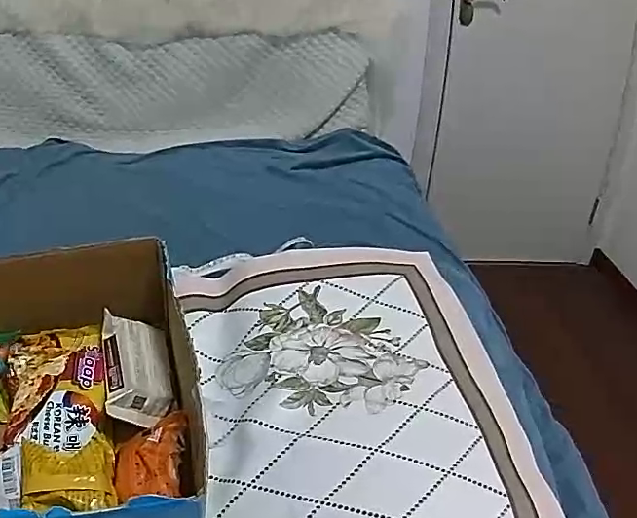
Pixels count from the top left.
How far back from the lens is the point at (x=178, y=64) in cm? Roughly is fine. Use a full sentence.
The point at (x=178, y=64) lies at roughly 147 centimeters from the camera.
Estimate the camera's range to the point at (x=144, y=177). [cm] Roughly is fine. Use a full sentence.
The point at (x=144, y=177) is at a depth of 134 centimeters.
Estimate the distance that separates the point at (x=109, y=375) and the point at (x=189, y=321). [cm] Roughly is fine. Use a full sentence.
The straight-line distance between the point at (x=109, y=375) and the point at (x=189, y=321) is 13 centimeters.
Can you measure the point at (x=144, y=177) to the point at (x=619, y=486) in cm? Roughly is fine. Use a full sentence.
The point at (x=144, y=177) and the point at (x=619, y=486) sit about 146 centimeters from each other.
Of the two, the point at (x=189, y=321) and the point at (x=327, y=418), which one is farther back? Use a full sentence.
Checking the point at (x=189, y=321) against the point at (x=327, y=418), the farther from the camera turns out to be the point at (x=189, y=321).
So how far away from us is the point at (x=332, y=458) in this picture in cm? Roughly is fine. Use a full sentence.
The camera is separated from the point at (x=332, y=458) by 46 centimeters.
